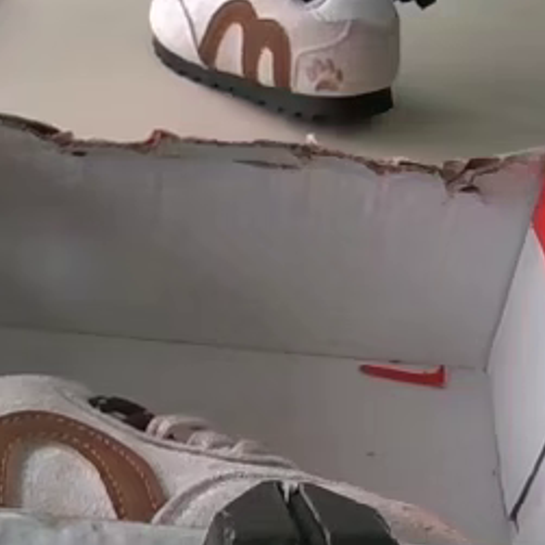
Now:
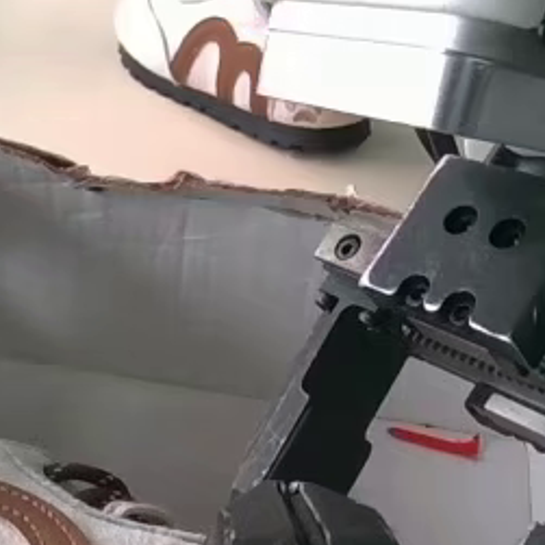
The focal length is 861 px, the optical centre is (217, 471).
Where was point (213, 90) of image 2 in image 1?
[240, 69]
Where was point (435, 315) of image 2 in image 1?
moved
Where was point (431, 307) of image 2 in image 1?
moved
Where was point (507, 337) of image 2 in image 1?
moved
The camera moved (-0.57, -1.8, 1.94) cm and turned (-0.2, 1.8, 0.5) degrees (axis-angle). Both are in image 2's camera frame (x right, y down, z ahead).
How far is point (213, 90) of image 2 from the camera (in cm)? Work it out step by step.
In image 1: (240, 69)
Lens distortion: too large to triangulate
Depth ≈ 37.5 cm
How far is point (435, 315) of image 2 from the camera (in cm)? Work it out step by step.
In image 1: it moved, so can't triangulate
Depth ≈ 13.6 cm
